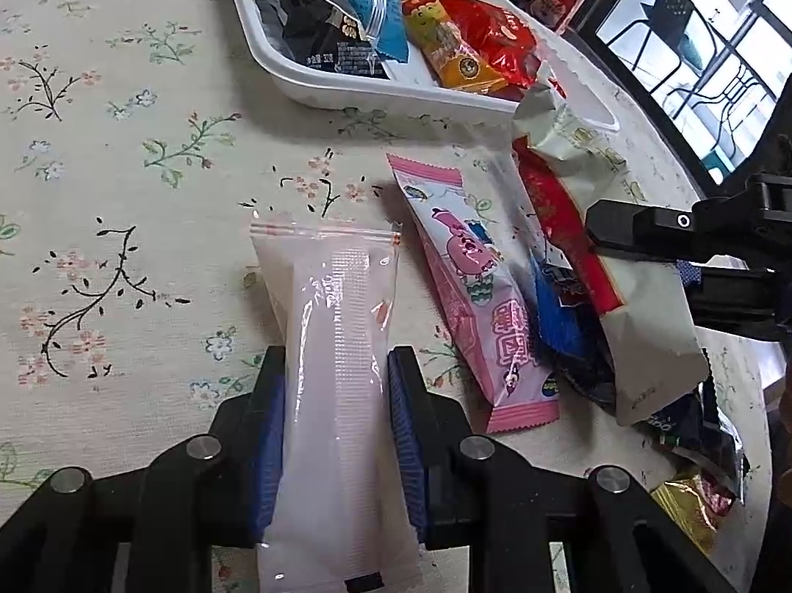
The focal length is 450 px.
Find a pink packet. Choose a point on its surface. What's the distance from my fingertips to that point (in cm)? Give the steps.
Where the fingertips would meet: at (337, 365), depth: about 13.1 cm
Pink packet: at (470, 290), depth: about 16.1 cm
Forward = object depth - fingertip depth = 16.1 - 13.1 = 3.0 cm
Right of the fingertips: about 4.9 cm
Down from the fingertips: about -1.9 cm
Straight-line distance = sqrt(forward^2 + right^2 + down^2) = sqrt(3.0^2 + 4.9^2 + (-1.9)^2) = 6.1 cm
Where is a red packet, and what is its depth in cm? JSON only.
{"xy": [492, 40], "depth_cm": 28.0}
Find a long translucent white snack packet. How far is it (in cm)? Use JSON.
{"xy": [334, 363], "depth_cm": 10.8}
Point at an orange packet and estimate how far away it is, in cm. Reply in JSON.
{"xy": [448, 48], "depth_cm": 26.1}
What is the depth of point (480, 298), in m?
0.159
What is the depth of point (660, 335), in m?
0.131
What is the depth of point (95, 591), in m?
0.046
